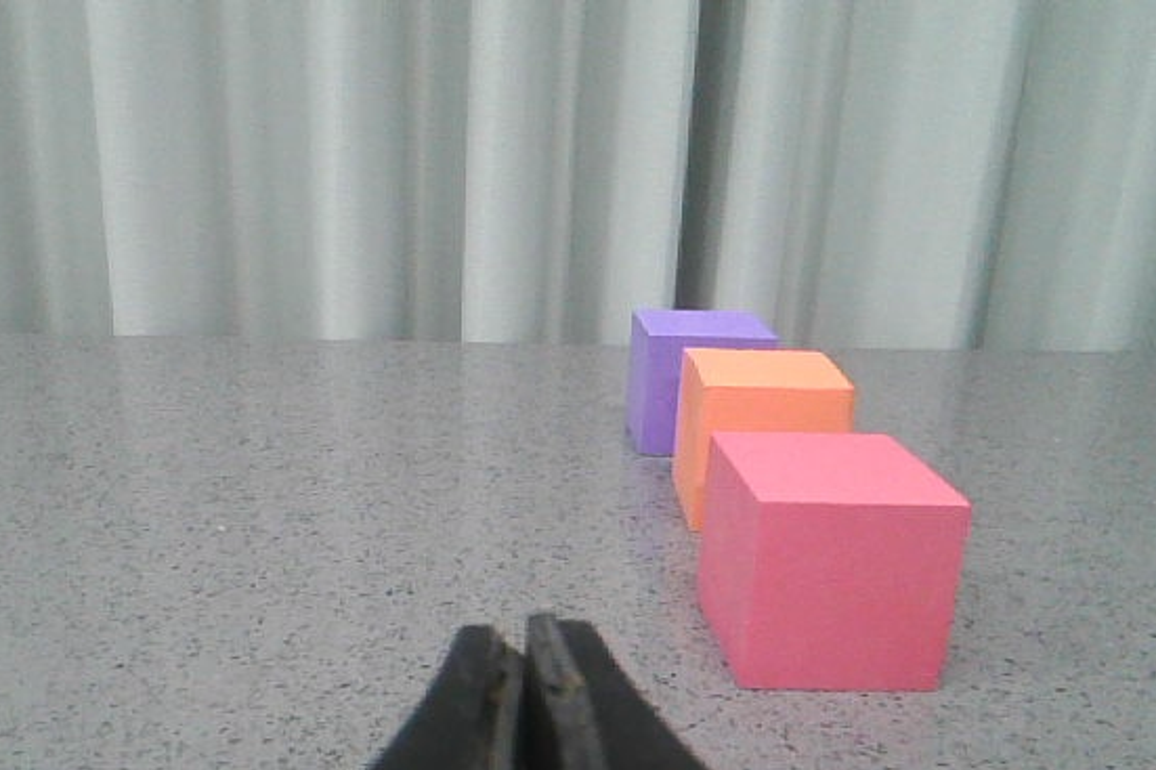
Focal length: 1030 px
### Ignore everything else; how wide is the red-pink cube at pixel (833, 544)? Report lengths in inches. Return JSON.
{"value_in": 3.2}

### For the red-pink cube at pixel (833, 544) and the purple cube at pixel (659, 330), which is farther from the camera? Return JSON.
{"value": "purple cube"}

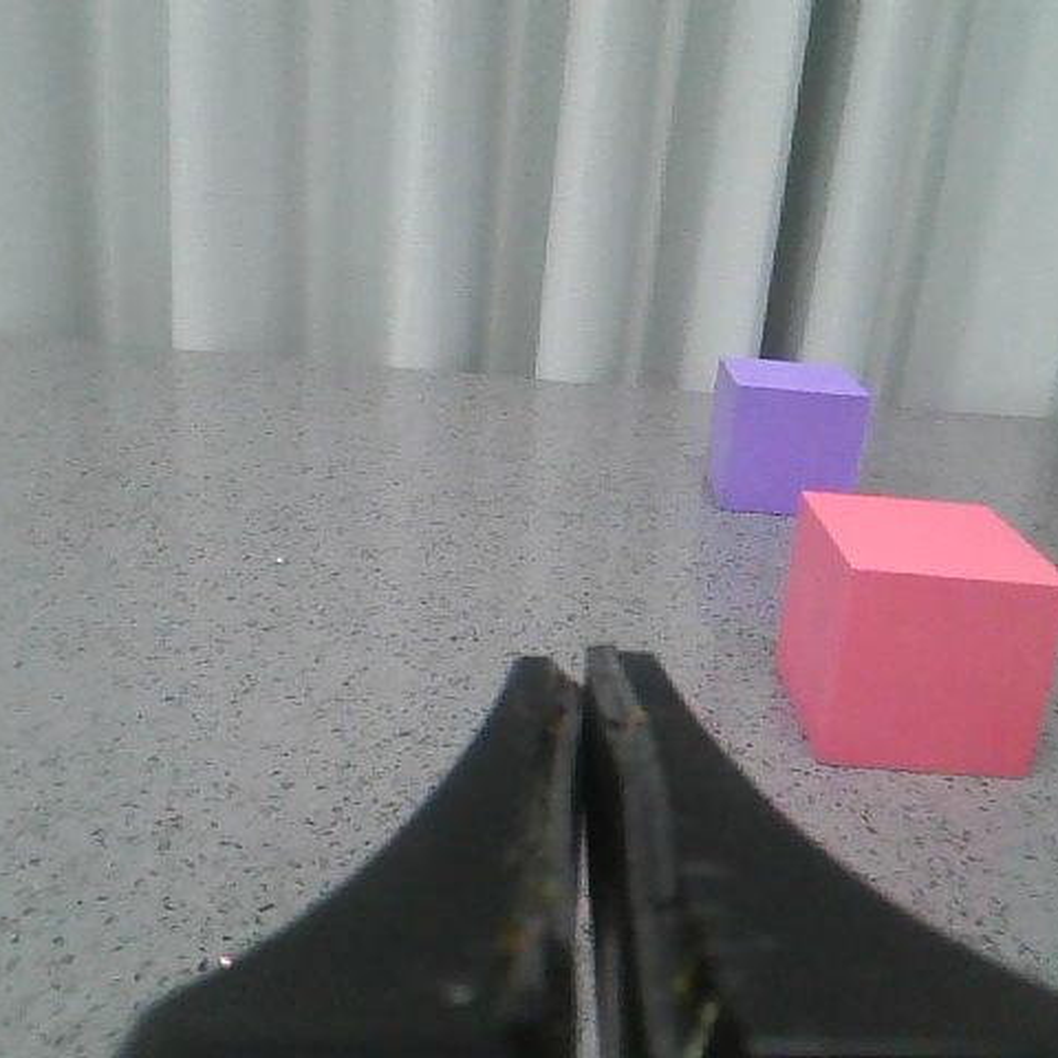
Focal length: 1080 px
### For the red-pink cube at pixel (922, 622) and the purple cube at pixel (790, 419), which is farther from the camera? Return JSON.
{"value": "purple cube"}

